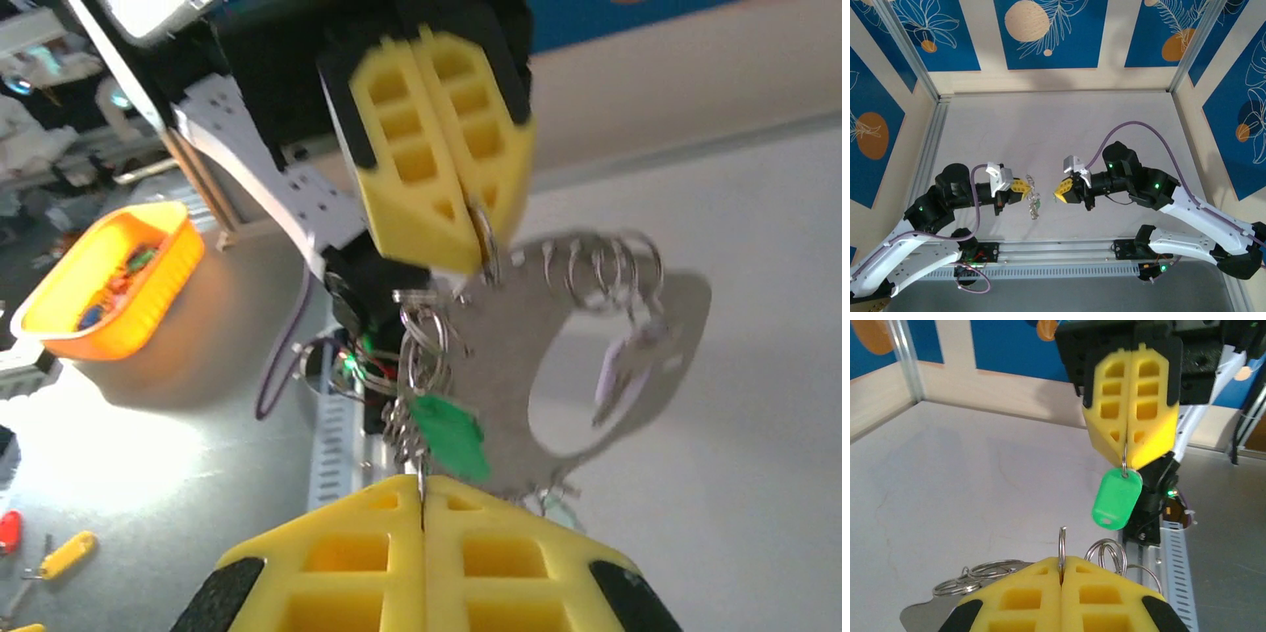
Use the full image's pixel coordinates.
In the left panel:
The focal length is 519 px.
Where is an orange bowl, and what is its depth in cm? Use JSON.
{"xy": [111, 283], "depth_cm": 72.5}
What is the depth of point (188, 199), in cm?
85.3
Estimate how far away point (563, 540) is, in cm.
6.9
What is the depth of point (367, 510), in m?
0.077
